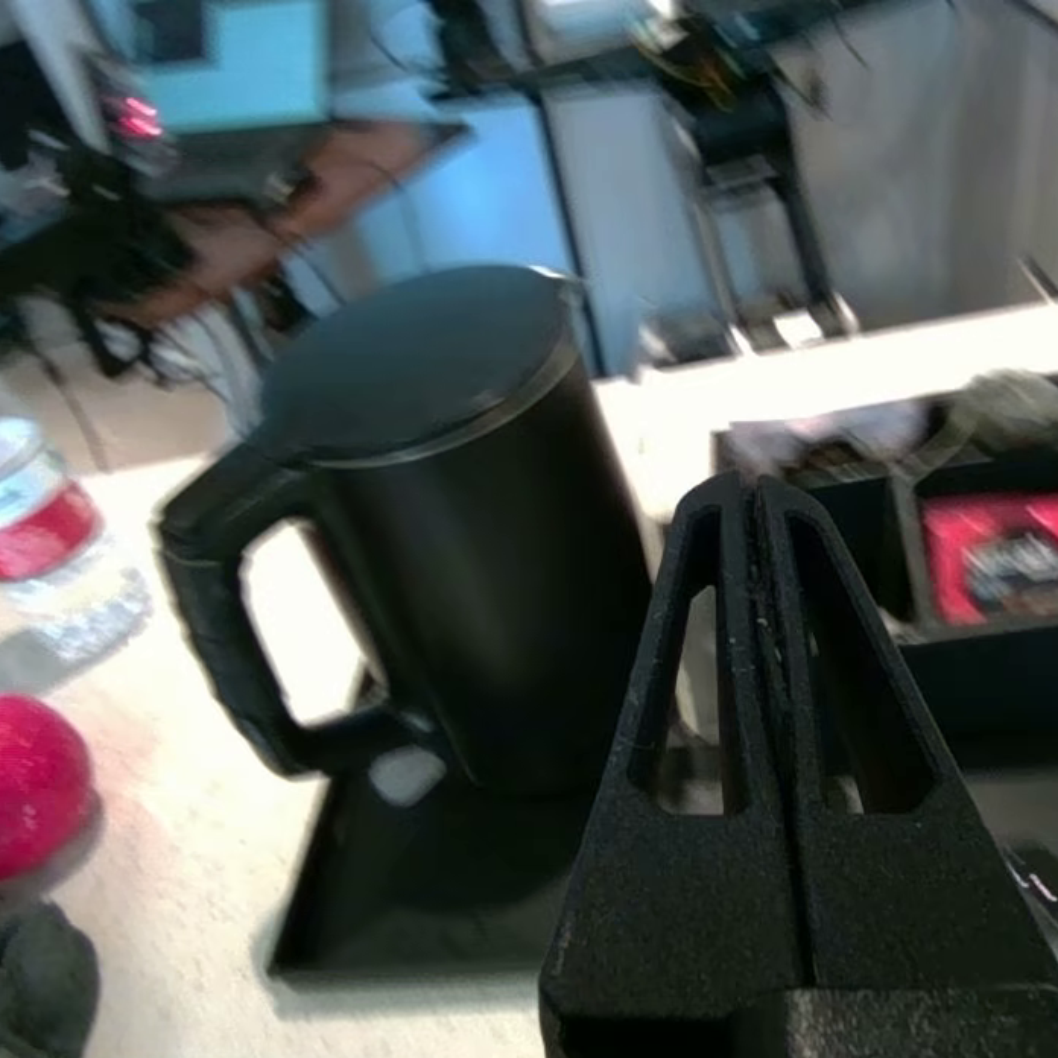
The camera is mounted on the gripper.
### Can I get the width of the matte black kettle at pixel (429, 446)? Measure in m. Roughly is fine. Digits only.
0.16

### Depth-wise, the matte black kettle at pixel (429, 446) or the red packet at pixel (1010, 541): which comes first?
matte black kettle

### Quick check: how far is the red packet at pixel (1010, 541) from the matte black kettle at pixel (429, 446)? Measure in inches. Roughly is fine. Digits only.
9

